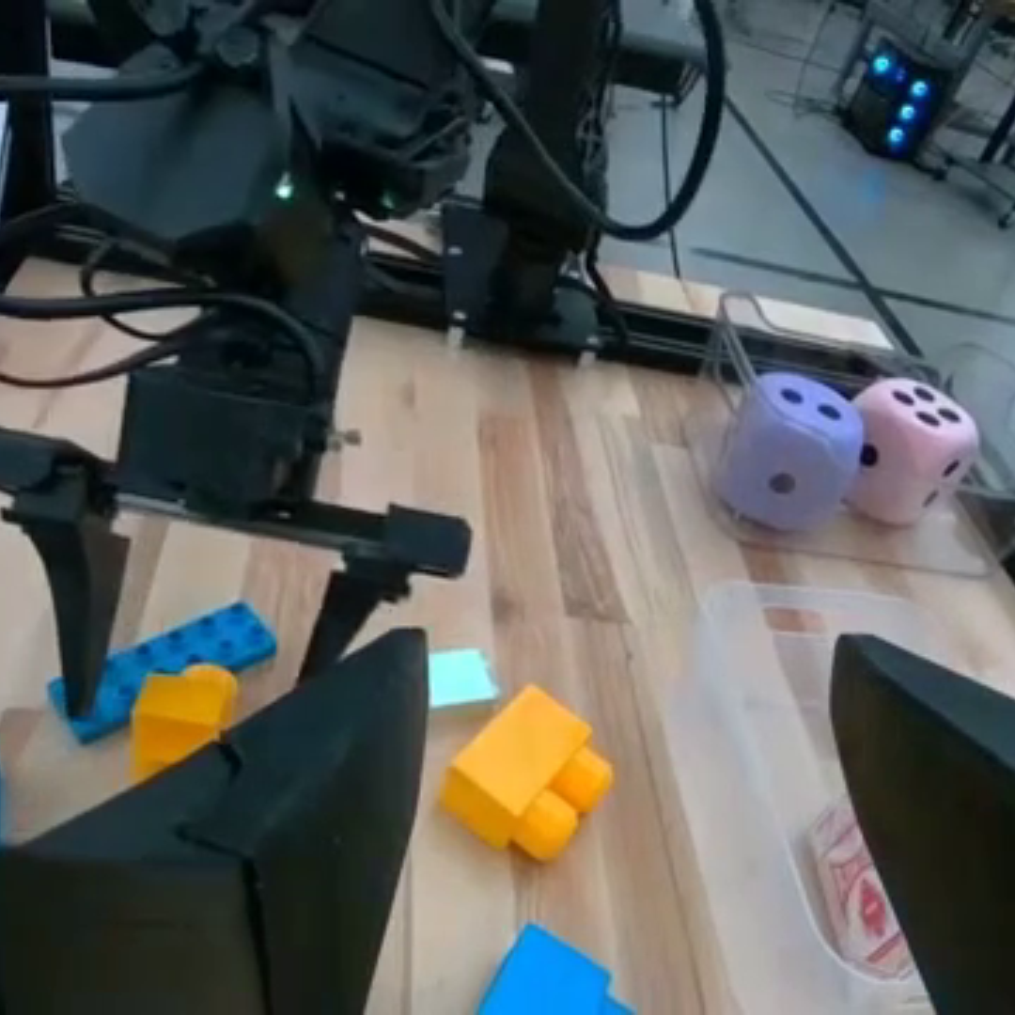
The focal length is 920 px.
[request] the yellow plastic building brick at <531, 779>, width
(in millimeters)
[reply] 54
